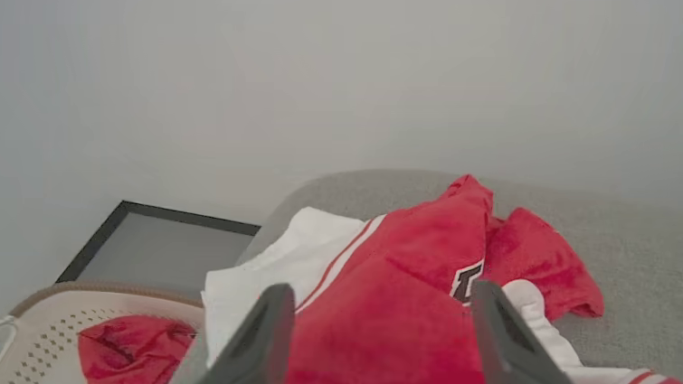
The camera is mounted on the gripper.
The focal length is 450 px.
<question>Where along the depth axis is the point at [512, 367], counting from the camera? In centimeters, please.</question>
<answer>7.5 centimeters</answer>
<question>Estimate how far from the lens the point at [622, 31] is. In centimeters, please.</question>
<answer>35.1 centimeters</answer>
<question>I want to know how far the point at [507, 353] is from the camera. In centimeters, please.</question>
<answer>7.8 centimeters</answer>
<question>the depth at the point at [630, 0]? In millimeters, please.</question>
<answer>336 millimeters</answer>
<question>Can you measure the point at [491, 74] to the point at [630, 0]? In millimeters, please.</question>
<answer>126 millimeters</answer>
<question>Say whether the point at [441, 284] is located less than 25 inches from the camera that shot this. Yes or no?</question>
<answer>yes</answer>
